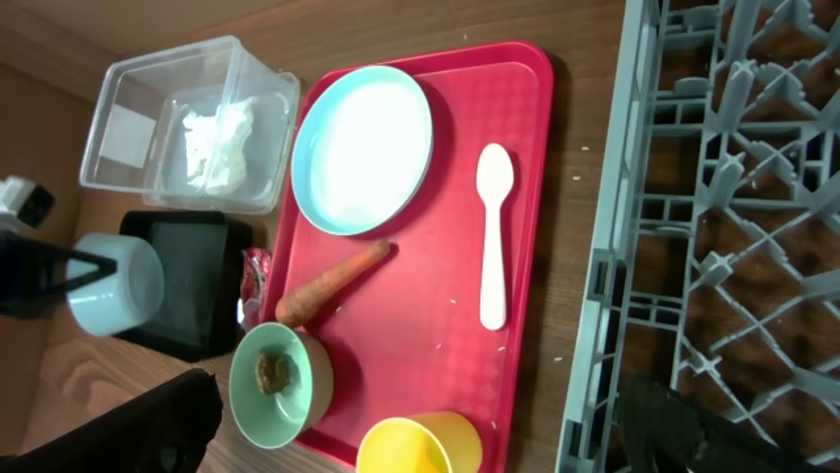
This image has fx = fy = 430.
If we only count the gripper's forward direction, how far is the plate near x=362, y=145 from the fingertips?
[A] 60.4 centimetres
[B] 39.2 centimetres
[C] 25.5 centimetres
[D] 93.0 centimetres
[B] 39.2 centimetres
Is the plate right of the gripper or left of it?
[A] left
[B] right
[A] left
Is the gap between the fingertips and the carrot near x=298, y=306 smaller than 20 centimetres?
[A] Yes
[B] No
[B] No
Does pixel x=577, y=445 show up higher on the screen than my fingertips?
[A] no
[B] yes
[A] no
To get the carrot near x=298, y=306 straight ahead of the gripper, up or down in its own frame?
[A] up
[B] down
[B] down
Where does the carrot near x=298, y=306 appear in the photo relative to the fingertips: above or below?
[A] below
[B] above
[B] above
